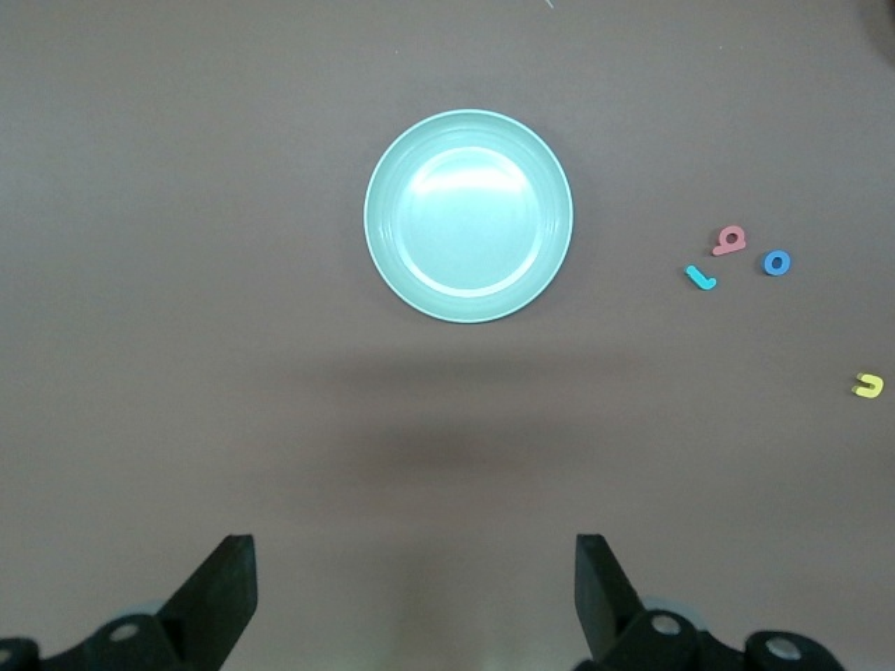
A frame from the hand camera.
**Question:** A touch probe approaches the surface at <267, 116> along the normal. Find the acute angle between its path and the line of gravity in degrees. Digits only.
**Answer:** 0

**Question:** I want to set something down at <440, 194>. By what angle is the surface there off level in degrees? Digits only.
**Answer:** 1

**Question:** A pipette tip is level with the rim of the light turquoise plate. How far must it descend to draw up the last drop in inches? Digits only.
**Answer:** 0.7

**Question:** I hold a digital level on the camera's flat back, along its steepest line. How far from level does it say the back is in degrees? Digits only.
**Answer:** 10

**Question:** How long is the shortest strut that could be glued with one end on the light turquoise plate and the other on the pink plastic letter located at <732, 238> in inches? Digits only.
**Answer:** 5.7

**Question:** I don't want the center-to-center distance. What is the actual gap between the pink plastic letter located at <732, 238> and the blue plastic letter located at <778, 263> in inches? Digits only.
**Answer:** 1.0

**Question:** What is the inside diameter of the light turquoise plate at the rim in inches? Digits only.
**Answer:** 7.3

